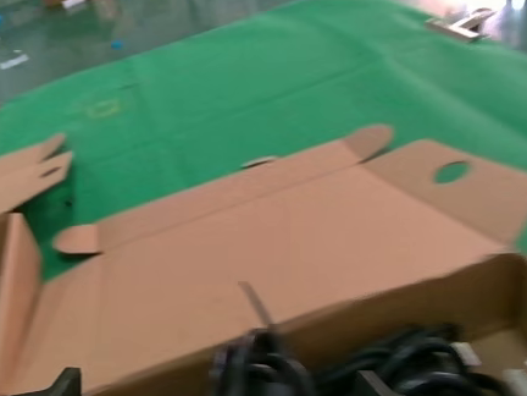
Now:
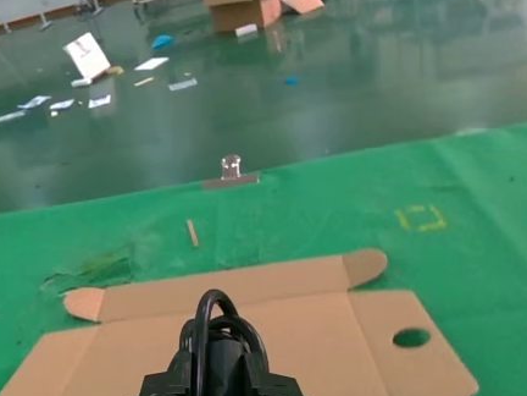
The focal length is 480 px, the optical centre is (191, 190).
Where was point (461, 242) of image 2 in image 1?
[122, 117]
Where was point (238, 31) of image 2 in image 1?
[65, 3]
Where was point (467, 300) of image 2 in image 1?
[110, 149]
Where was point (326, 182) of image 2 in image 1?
[49, 99]
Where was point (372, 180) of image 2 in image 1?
[81, 91]
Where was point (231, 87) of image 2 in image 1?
[62, 58]
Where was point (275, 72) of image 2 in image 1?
[103, 39]
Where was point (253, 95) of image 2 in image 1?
[83, 63]
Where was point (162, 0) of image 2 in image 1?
out of view
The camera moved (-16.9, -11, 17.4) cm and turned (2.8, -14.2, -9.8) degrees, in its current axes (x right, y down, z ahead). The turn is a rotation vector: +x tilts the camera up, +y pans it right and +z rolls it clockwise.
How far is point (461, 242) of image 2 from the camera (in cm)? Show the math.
Match in image 1: (122, 117)
Lens distortion: small
With the camera's turn undone = (122, 117) rotated by (-2.8, 14.2, 9.8) degrees = (252, 141)
Disparity in x = 252 - 461 = -209 px
Pixels from centre = 252 - 191 = 61 px
Depth = (focal length * move right - pixels from centre * move ahead) / disparity = (480 * (-16.9) - 61 * 17.4) / (-209) = (-8112 - 1061.4) / (-209) = -9173.4 / (-209) = 43.9 cm
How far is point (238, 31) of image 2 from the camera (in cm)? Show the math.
Match in image 1: (65, 3)
Lens distortion: small
With the camera's turn undone = (65, 3) rotated by (-2.8, 14.2, 9.8) degrees = (217, 26)
Disparity in x = 217 - 238 = -21 px
Pixels from centre = 217 - 191 = 26 px
Depth = (focal length * move right - pixels from centre * move ahead) / disparity = (480 * (-16.9) - 26 * 17.4) / (-21) = (-8112 - 452.4) / (-21) = -8564.4 / (-21) = 407.8 cm
